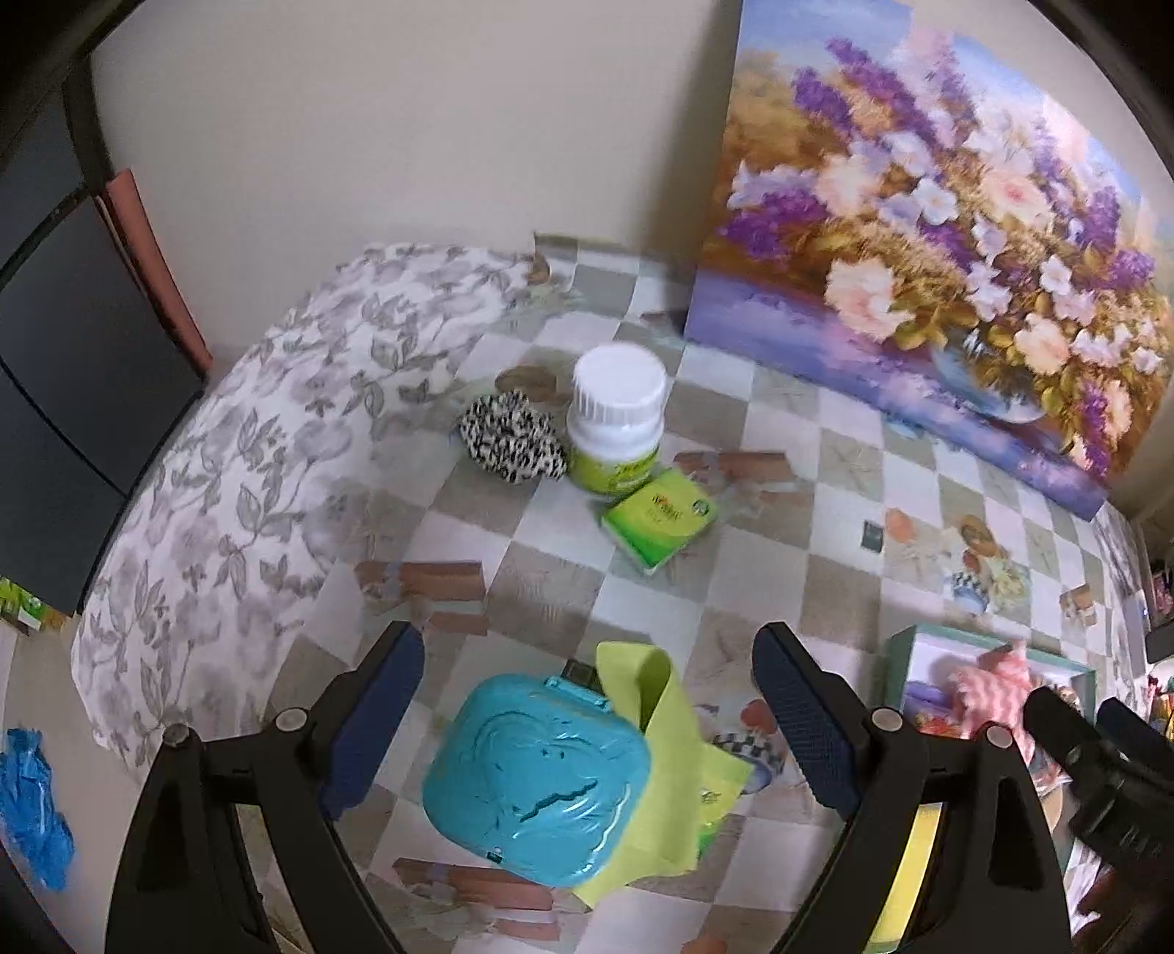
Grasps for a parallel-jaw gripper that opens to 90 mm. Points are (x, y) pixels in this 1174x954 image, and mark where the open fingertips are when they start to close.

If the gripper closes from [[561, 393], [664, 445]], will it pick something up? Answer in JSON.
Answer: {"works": true}

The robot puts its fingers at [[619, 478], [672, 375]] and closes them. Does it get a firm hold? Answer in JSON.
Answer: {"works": true}

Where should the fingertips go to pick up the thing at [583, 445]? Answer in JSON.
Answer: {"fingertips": [[562, 442], [675, 399]]}

